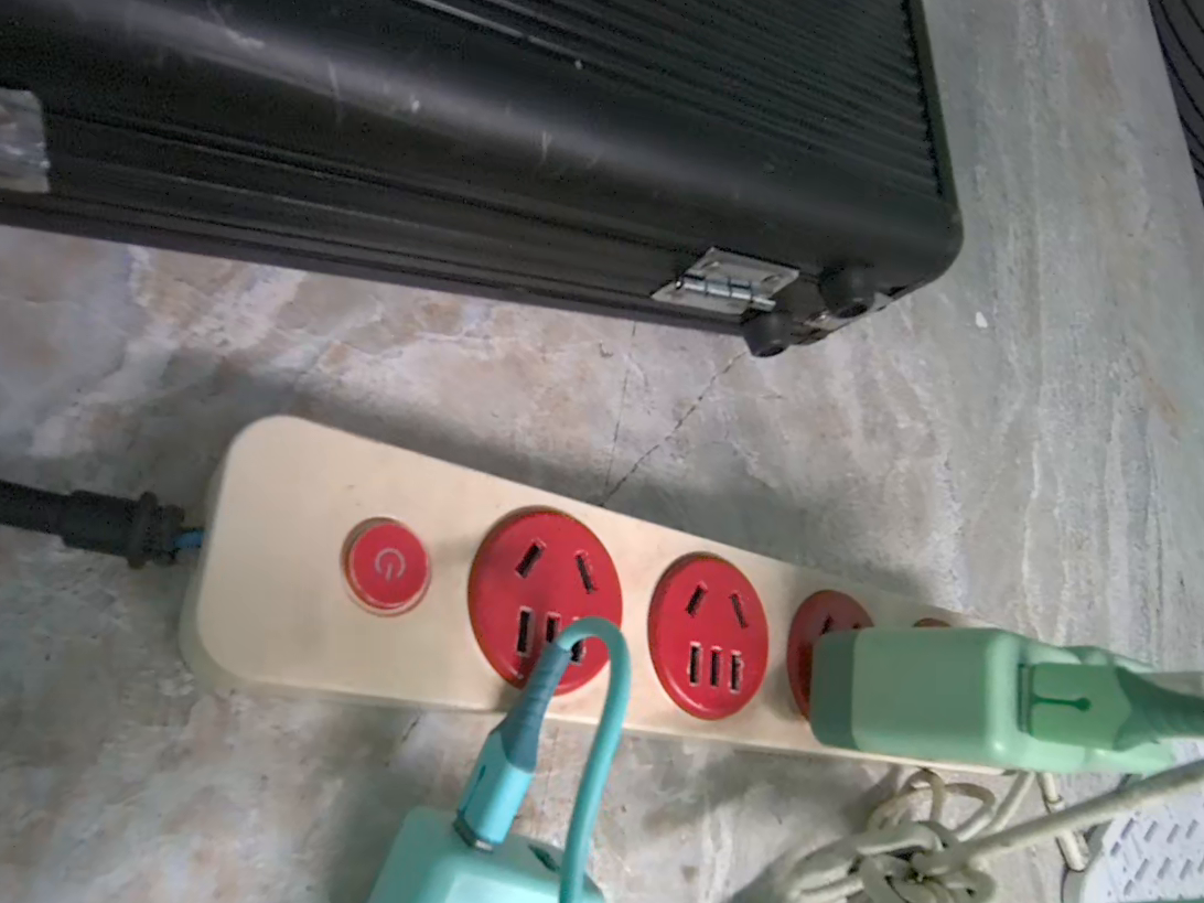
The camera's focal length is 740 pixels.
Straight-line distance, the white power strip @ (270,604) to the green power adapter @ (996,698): six inches.
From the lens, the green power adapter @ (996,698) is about six inches away.
